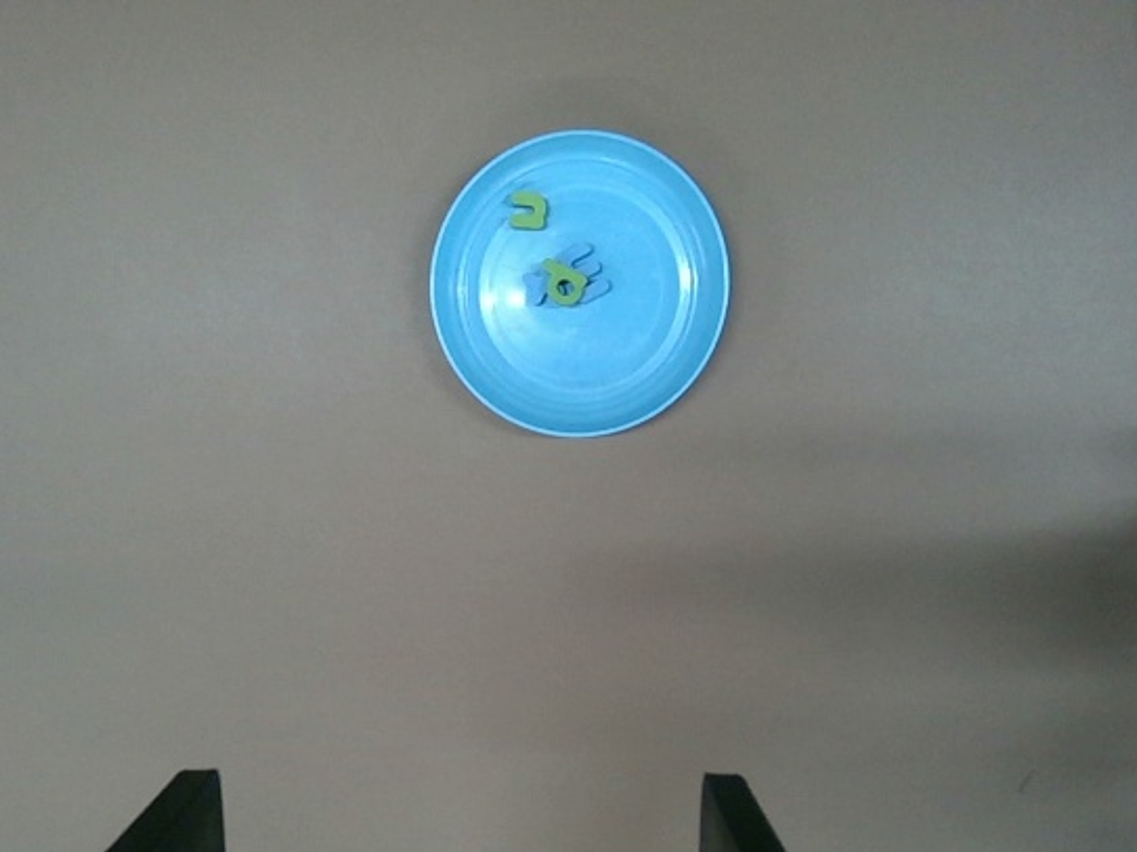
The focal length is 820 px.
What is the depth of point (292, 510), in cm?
60.5
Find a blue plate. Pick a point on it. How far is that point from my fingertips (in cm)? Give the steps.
Where the fingertips would meet: at (461, 820), depth ~ 16.4 cm
Blue plate: at (582, 257), depth ~ 55.5 cm
Ahead = object depth - fingertip depth = 55.5 - 16.4 = 39.1 cm
Right of the fingertips ~ 5.8 cm
Down from the fingertips ~ -23.7 cm
Straight-line distance = sqrt(ahead**2 + right**2 + down**2) = sqrt(39.1**2 + 5.8**2 + (-23.7)**2) = 46.1 cm
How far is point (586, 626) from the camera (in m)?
0.609
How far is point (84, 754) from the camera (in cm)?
65.0
